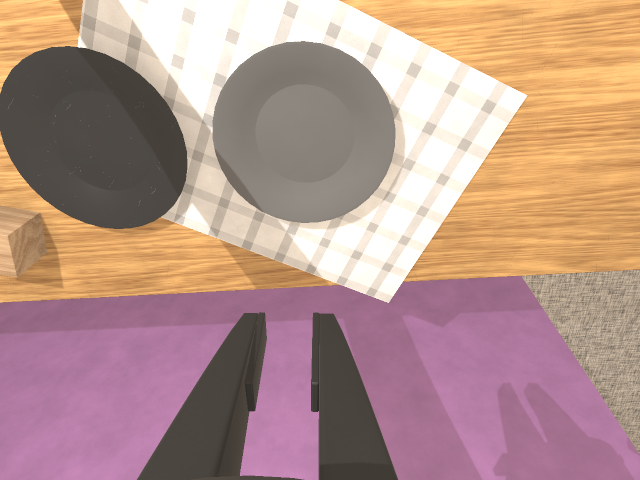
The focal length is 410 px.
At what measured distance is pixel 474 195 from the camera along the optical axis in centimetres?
43.8

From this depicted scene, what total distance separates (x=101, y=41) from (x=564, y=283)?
56.12 inches

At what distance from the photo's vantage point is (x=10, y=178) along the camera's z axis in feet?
1.471

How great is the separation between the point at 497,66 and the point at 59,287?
55.8 centimetres

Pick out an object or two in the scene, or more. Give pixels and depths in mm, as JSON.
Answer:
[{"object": "cube", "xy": [20, 240], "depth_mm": 443}, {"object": "plate", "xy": [303, 132], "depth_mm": 405}]

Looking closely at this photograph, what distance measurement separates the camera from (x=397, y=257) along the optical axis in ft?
1.569

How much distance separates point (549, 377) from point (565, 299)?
2.463 ft

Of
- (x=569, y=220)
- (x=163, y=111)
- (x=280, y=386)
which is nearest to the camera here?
(x=163, y=111)

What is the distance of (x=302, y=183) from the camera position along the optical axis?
0.431 meters

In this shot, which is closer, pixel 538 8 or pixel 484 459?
pixel 538 8

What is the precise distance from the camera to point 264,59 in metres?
0.357

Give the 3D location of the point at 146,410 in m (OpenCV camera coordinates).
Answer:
(-0.322, 0.316, 0.763)

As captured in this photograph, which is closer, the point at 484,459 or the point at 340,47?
the point at 340,47

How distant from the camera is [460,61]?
37.3 centimetres

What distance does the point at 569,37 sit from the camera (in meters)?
0.360

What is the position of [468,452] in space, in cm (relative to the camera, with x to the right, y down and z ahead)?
(23.0, 32.9, 63.8)

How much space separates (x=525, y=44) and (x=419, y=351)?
60.9 cm

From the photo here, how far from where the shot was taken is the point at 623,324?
55.82 inches
